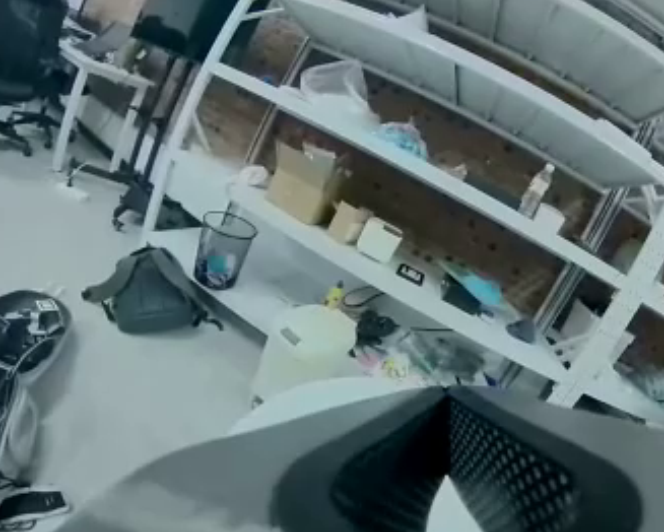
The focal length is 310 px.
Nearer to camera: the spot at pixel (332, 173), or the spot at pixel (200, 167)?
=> The spot at pixel (332, 173).
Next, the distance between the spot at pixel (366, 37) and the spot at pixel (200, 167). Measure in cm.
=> ~86.9 cm.
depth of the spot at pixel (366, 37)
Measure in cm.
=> ~106.9 cm.
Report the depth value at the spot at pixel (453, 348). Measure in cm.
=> ~136.6 cm.
